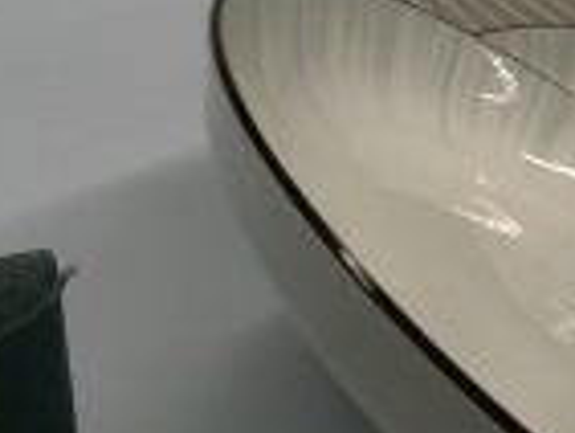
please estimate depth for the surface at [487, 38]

0.249 m

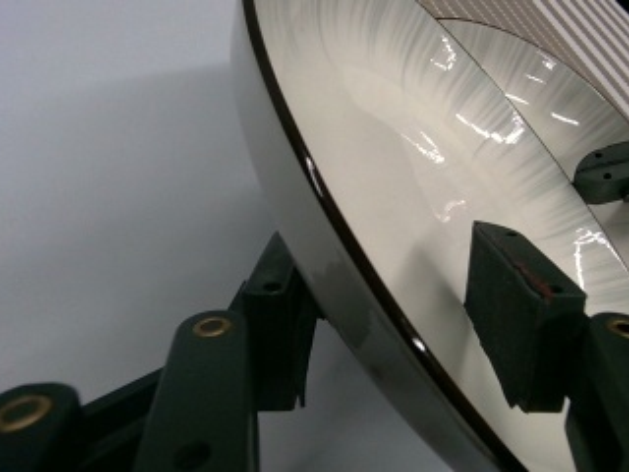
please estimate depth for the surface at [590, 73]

0.308 m

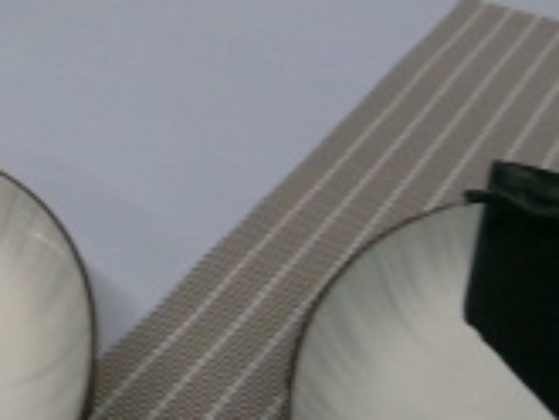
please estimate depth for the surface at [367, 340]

0.226 m

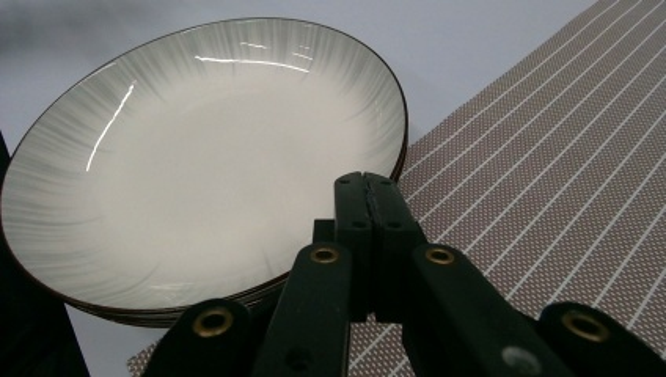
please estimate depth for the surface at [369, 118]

0.180 m

